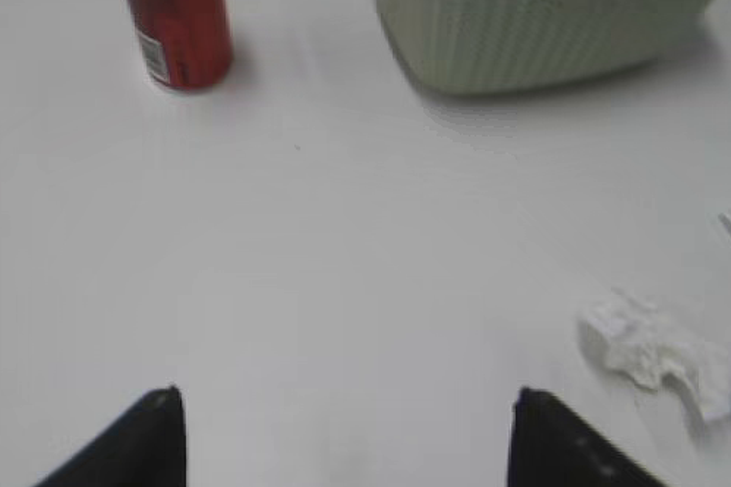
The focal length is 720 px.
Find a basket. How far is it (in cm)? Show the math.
Location: (550, 30)
Edges: (378, 6), (705, 6)
Span in pixels = 705 - 378 = 327 px
Actual span ≈ 18.6 cm
Depth = focal length · actual span / span in pixels = 720 · 18.6 / 327 = 41.0 cm
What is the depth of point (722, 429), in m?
0.347
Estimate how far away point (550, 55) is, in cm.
40.9
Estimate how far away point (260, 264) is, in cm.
39.9
